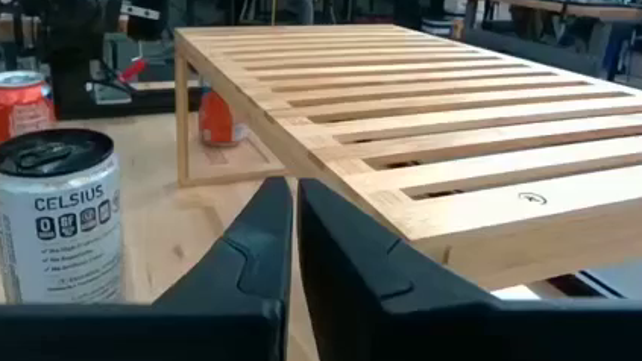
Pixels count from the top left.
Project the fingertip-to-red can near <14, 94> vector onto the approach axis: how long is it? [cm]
33.5 cm
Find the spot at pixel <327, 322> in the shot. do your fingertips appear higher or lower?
Higher
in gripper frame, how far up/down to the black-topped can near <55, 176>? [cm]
3.9 cm down
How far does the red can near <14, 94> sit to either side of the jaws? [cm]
23.5 cm to the left
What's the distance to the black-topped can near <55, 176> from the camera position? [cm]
20.4 cm
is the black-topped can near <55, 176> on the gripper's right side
No
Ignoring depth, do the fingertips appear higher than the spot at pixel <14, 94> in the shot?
No
